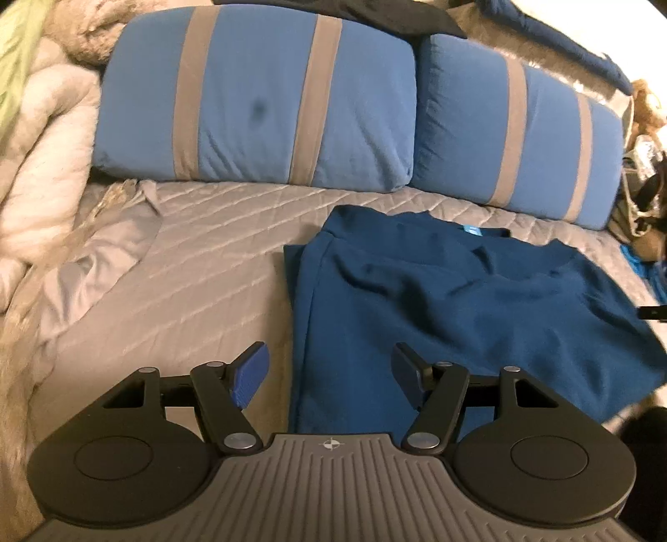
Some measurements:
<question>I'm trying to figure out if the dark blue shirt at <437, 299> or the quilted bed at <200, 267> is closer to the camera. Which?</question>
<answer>The dark blue shirt.</answer>
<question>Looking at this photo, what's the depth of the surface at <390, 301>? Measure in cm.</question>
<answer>29.2 cm.</answer>
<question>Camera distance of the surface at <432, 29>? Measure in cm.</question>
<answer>40.6 cm.</answer>
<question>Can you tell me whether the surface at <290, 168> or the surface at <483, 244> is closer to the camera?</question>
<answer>The surface at <483, 244>.</answer>
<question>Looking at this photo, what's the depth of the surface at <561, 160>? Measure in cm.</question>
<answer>47.0 cm.</answer>
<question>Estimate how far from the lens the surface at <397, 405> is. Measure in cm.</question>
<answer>21.4 cm.</answer>
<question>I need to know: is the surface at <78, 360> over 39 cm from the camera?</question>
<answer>Nope.</answer>
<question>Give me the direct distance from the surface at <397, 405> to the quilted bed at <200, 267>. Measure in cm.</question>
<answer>25.8 cm.</answer>
